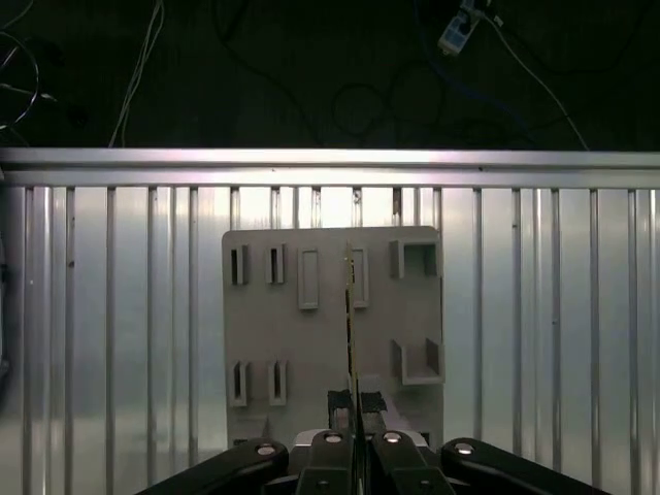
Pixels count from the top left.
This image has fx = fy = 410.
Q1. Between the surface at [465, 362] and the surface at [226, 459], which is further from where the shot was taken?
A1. the surface at [465, 362]

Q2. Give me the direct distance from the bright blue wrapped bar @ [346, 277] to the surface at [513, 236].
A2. This photo doesn't show any bright blue wrapped bar.

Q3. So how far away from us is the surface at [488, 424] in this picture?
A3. about 39.8 centimetres

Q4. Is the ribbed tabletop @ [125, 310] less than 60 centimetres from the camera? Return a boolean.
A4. true

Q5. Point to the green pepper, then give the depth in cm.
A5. I can't spot any green pepper.

